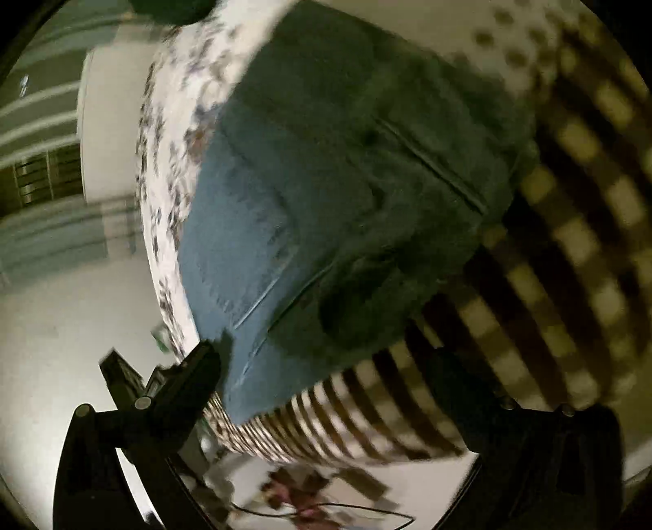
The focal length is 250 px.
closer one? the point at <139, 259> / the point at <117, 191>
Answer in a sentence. The point at <117, 191> is the nearer one.
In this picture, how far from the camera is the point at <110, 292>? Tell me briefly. Roughly 1.55 m.
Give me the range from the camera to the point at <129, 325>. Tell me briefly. Around 1.55 m.
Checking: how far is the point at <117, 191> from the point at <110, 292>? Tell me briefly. Somewhere around 0.84 m.
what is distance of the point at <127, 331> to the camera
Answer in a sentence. I'd say 1.52 m.
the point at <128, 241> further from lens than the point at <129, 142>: yes
